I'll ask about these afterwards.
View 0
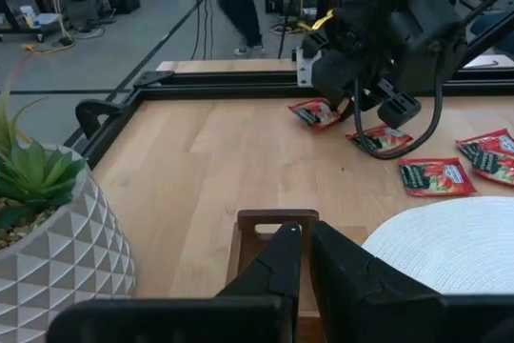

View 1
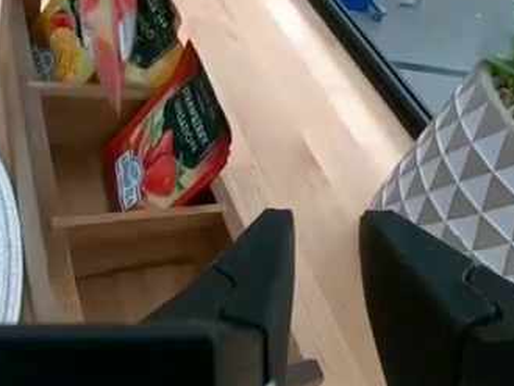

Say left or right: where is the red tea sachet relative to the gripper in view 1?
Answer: Left
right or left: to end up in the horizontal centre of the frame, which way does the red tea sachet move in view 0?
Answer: Left
